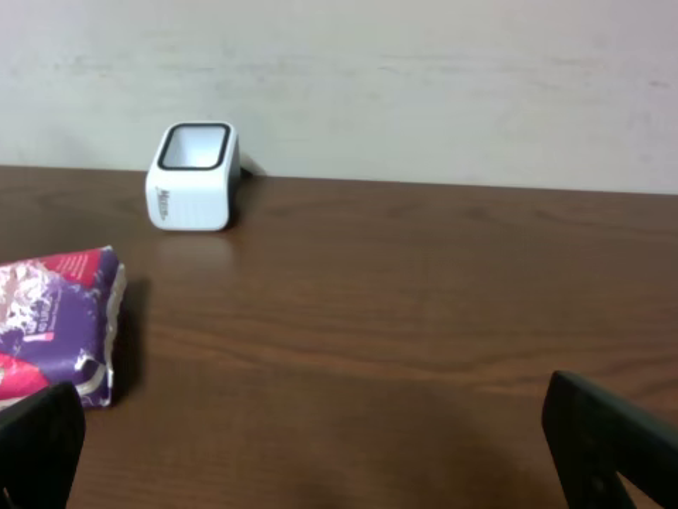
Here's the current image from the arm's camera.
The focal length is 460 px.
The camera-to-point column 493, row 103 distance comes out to 540 millimeters.
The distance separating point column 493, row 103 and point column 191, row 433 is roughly 472 millimeters.
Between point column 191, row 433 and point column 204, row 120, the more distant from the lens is point column 204, row 120.
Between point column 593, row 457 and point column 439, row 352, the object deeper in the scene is point column 439, row 352.
